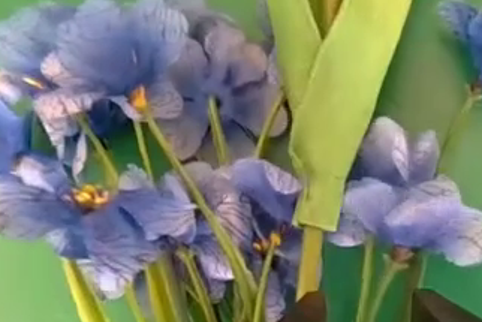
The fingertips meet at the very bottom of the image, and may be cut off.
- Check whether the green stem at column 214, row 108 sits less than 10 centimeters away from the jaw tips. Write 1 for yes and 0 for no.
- 1
